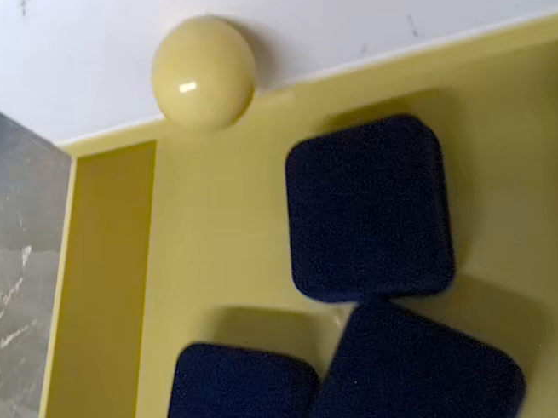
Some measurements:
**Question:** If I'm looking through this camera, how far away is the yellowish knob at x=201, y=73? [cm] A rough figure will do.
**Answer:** Somewhere near 15cm.

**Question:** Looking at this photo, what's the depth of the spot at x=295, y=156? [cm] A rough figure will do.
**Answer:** Approximately 23cm.

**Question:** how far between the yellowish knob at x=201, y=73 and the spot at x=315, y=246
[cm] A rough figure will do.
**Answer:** approx 9cm

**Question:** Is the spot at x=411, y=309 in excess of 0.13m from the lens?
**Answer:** Yes.

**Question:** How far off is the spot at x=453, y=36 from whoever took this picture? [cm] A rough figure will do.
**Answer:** 16cm or so.

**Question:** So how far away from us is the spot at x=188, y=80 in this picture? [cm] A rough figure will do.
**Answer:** That's 15cm.

